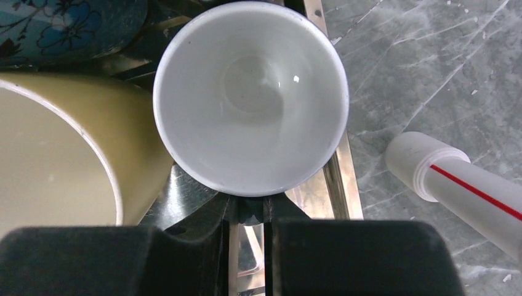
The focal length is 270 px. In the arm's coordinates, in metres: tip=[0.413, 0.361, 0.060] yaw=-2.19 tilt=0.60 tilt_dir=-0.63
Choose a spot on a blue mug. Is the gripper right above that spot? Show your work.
Blue mug: pixel (55, 31)
Where the gripper would land: (255, 180)
Offset right in the picture ~ -0.063 m
Offset up in the picture ~ 0.072 m
Picture right, in the arm's axes = (cos(yaw), sin(yaw)) = (cos(-2.19), sin(-2.19)) = (-0.580, -0.814)
Picture up, in the arm's axes = (-sin(yaw), cos(yaw)) = (0.814, -0.580)
Move = offset right * picture right + offset up * picture up = -0.063 * (-0.580, -0.814) + 0.072 * (0.814, -0.580) = (0.095, 0.010) m
New position = tip + move = (0.413, 0.361) + (0.095, 0.010) = (0.508, 0.371) m
Distance to move = sqrt(0.095**2 + 0.010**2) = 0.096 m
Lined up (within 0.02 m)? 0.096 >= 0.02, so no
